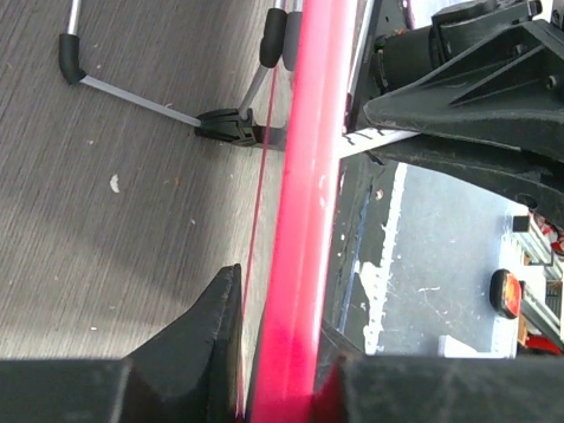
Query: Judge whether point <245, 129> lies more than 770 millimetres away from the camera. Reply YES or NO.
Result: NO.
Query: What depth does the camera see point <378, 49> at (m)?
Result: 0.516 metres.
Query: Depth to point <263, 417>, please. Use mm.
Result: 66 millimetres.
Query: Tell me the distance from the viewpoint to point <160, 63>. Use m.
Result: 0.320 metres.
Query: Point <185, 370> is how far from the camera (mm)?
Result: 74 millimetres.
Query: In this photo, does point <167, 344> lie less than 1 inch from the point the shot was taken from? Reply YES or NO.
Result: NO.
